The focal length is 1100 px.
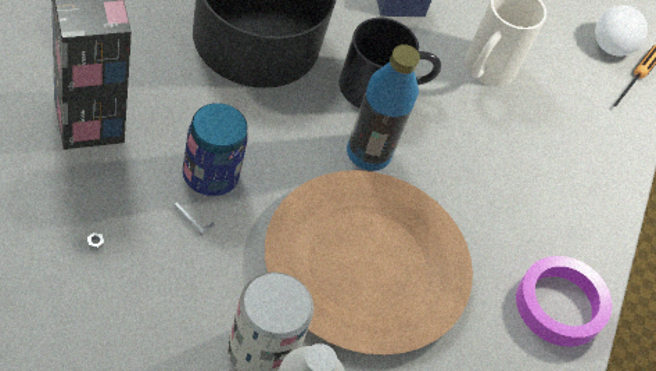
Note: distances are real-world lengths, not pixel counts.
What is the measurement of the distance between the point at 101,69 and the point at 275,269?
285 millimetres

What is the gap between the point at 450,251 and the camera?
49.75 inches

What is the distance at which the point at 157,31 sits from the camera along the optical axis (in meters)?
1.381

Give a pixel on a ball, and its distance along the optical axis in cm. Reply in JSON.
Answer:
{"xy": [622, 31], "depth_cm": 145.8}

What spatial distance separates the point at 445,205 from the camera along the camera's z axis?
4.312ft

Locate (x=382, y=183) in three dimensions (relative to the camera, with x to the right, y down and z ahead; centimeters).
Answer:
(6.3, -0.2, 129.7)

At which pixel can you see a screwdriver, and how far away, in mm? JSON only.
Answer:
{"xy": [645, 67], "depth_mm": 1483}

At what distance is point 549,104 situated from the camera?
1437 mm

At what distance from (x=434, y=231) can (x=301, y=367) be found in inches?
12.43

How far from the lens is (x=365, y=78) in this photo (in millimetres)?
1328

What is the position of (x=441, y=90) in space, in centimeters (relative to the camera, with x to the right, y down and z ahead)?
(14.5, -12.1, 141.5)

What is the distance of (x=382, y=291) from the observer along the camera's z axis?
122.6cm

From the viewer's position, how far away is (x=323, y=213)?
1266mm

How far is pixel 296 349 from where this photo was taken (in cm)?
105.8
